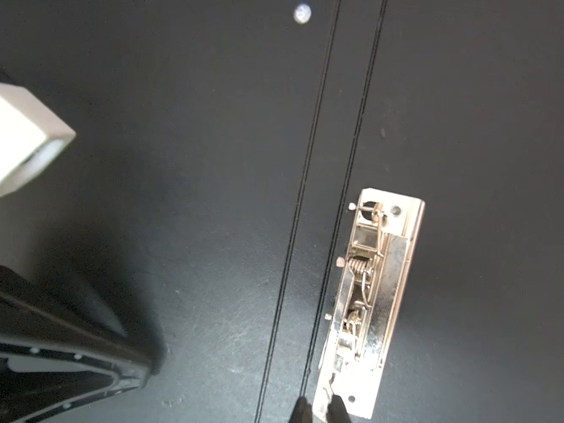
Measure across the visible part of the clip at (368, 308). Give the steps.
True size: about 2.9 cm
Edges: (335, 301), (396, 315)
Size in pixels = sqrt((396 - 335)^2 + (315 - 301)^2) = 63 px
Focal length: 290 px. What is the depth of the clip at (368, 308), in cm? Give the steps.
Depth = focal length * true size / size in pixels = 290 * 2.9 / 63 = 13.3 cm
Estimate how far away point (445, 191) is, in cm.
12.7
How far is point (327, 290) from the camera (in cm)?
13.7
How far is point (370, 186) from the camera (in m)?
0.130
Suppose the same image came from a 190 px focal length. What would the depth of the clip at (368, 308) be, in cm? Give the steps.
Depth = focal length * true size / size in pixels = 190 * 2.9 / 63 = 8.7 cm
